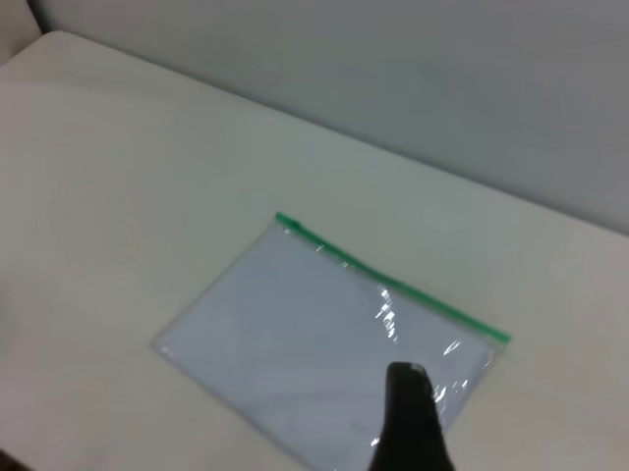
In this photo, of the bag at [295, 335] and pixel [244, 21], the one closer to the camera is the bag at [295, 335].
